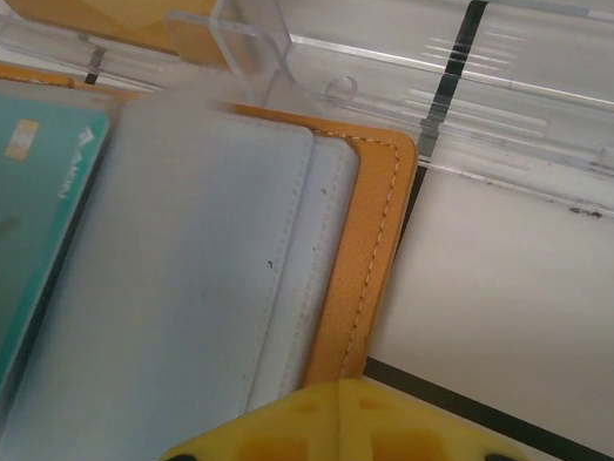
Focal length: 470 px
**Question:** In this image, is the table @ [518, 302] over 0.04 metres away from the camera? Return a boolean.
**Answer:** True

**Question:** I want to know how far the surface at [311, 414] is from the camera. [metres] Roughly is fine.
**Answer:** 0.08

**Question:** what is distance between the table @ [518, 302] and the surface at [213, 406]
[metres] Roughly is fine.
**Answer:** 0.06

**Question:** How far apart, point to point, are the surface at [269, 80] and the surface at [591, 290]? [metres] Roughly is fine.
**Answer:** 0.09

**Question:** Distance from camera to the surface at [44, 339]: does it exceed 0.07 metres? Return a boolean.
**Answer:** True

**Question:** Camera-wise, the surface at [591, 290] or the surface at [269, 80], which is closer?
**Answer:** surface at [591, 290]

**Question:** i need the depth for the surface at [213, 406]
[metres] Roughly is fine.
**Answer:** 0.09

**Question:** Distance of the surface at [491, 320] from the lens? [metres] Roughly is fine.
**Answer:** 0.09

